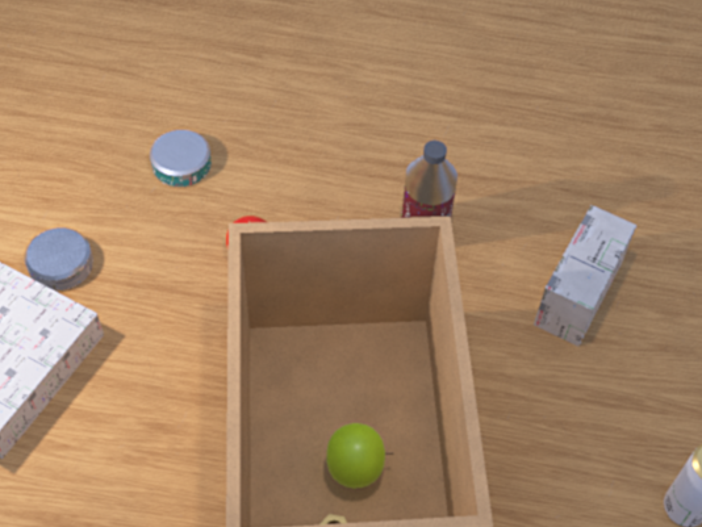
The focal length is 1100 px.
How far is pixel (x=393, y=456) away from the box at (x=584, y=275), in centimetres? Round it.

The vector from pixel (x=393, y=456) to the box at (x=584, y=275) has a length of 34 cm.

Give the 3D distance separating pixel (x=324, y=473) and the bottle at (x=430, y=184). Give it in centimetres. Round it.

Pixel (x=324, y=473) and the bottle at (x=430, y=184) sit about 39 cm from each other.

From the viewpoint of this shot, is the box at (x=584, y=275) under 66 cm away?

No

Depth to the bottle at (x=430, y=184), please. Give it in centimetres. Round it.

The z-distance from the camera to the bottle at (x=430, y=184) is 142 cm.

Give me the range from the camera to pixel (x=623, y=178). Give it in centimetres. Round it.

The z-distance from the camera to pixel (x=623, y=178) is 161 cm.

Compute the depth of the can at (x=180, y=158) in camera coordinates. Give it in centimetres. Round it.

From where the picture was taken, the can at (x=180, y=158) is about 157 cm away.

